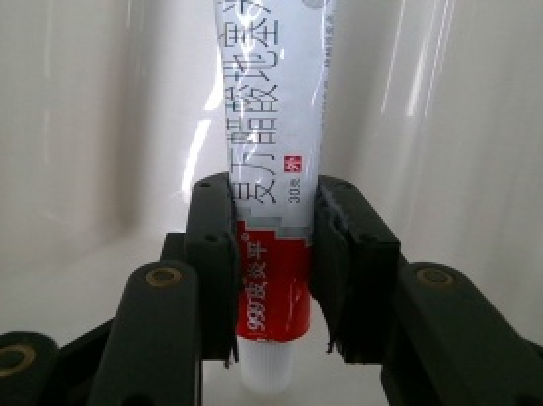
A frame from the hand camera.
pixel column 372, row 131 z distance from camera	212 millimeters.
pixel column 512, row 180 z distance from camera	211 millimeters.
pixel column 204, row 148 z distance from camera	219 millimeters.
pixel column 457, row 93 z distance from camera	206 millimeters.
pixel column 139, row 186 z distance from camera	225 millimeters.
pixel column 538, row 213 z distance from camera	213 millimeters.
